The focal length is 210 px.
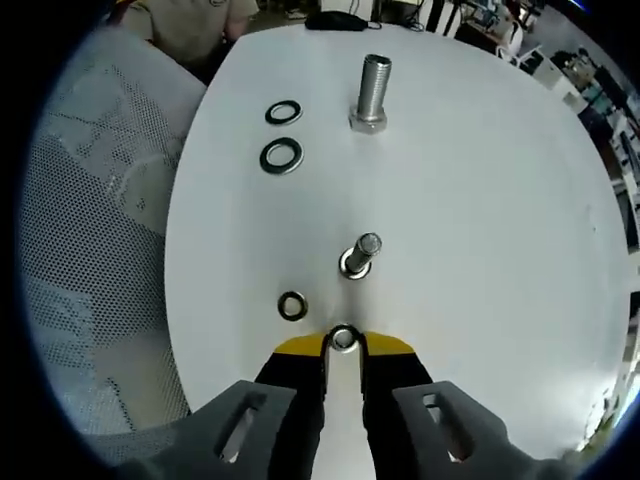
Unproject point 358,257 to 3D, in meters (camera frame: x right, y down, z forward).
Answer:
(0.010, 0.007, 0.090)

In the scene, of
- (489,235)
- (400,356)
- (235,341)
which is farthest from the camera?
(489,235)

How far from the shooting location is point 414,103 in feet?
0.58

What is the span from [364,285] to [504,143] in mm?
237

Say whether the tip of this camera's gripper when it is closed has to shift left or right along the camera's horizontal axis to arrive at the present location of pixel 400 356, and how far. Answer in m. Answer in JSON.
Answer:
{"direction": "right", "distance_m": 0.017}

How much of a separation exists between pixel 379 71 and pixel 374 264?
0.434 ft

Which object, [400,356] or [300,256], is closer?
[400,356]

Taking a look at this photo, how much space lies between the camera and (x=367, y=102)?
0.14 metres

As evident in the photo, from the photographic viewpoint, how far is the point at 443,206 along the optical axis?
0.15 m

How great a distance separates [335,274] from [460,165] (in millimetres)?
146

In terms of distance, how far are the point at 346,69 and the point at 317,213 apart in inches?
7.60

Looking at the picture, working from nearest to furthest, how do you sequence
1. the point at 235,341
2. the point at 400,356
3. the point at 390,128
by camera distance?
1. the point at 400,356
2. the point at 235,341
3. the point at 390,128

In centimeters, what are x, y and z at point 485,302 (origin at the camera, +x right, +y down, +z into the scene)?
(11.7, 4.8, 12.9)

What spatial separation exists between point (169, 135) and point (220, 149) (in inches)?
3.81

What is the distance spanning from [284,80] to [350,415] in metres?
0.32

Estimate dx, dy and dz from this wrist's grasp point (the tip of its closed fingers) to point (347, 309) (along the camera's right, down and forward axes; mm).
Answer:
(-3, -12, 1)

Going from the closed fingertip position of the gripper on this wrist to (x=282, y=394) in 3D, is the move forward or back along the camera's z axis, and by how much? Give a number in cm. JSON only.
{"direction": "back", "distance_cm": 7.5}

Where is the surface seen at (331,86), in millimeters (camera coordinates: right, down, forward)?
(-3, -163, 181)

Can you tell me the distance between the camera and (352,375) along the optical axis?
0.387 feet

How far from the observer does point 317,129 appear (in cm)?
16.4

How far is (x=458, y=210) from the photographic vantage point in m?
0.15

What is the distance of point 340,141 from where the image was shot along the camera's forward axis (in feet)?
0.53

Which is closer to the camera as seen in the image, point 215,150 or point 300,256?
point 300,256

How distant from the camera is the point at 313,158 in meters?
0.16

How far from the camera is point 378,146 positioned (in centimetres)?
15.9

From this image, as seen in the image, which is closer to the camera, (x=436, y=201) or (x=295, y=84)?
(x=436, y=201)

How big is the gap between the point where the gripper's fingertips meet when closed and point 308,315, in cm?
2.9
